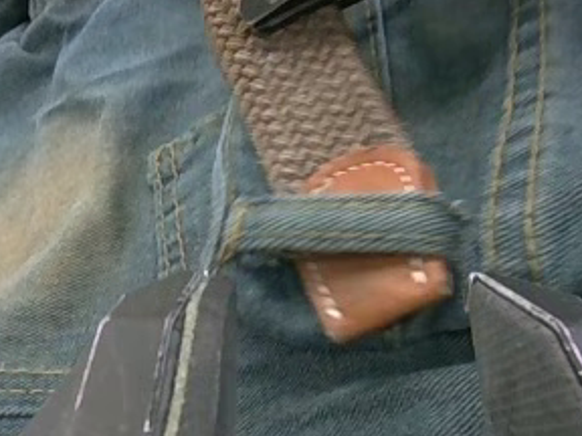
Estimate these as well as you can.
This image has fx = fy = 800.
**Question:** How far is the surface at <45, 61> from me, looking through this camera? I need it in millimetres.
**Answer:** Depth: 325 millimetres.

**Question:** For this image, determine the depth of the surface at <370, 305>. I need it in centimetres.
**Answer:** Close to 15.9 centimetres.

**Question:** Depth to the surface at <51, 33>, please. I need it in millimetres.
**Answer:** The camera is 336 millimetres from the surface at <51, 33>.

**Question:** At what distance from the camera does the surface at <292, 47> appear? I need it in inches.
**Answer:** 7.9 inches from the camera.

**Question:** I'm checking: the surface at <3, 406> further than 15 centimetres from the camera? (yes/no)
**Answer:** yes

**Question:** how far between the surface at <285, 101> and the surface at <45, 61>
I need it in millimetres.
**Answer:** 168 millimetres or so.

